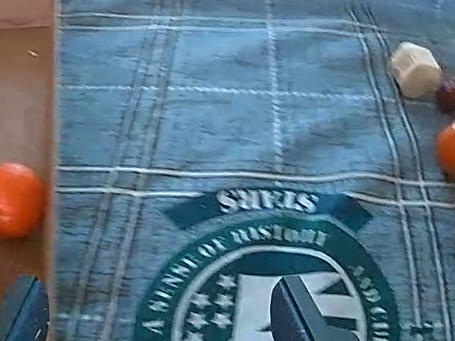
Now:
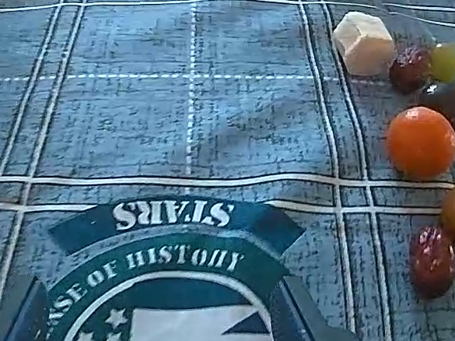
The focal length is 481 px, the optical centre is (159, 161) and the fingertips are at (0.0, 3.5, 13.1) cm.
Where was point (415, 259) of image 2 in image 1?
out of view
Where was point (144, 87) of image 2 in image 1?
[236, 100]
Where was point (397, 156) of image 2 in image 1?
[444, 162]
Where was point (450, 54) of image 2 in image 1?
out of view
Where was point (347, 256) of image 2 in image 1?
[408, 238]
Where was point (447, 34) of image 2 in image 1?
out of view
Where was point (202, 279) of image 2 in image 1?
[296, 252]
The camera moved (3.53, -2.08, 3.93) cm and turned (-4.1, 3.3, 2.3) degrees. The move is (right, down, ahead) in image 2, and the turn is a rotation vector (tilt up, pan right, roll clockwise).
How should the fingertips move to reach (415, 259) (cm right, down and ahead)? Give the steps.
In image 1: out of view, so can't triangulate
Depth by eye ≈ 16.8 cm
Right of the camera ≈ 10.1 cm
Down from the camera ≈ 3.9 cm
Offset = (right, down, depth) - fingertips = (10.1, 3.9, 16.8) - (0.0, 3.5, 13.1) = (10.1, 0.4, 3.7) cm
Would closing now pinch that exact spot? no
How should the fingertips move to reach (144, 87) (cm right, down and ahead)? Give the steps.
In image 1: (236, 100)
Lens distortion: small
Corrected for the turn = (236, 100) rotated by (4.1, -3.3, -2.3) degrees = (205, 63)
Disparity in x = 205 - 144 = 61 px
Pixels from centre = 205 - 159 = 46 px
Depth = (focal length × move right - pixels from centre × move ahead) / disparity = (481 × 3.53 - 46 × 3.93) / 61 = (1697.93 - 180.78) / 61 = 1517.15 / 61 = 24.9 cm
Right of the camera = (x - centre x) × depth / focal length = (144 - 159) × 24.9 / 481 = -0.8 cm
Down from the camera = (y - centre y) × depth / focal length = (87 - 161) × 24.9 / 481 = -3.8 cm
Offset = (right, down, depth) - fingertips = (-0.8, -3.8, 24.9) - (0.0, 3.5, 13.1) = (-0.8, -7.3, 11.8) cm
Would closing now pinch that exact spot? no
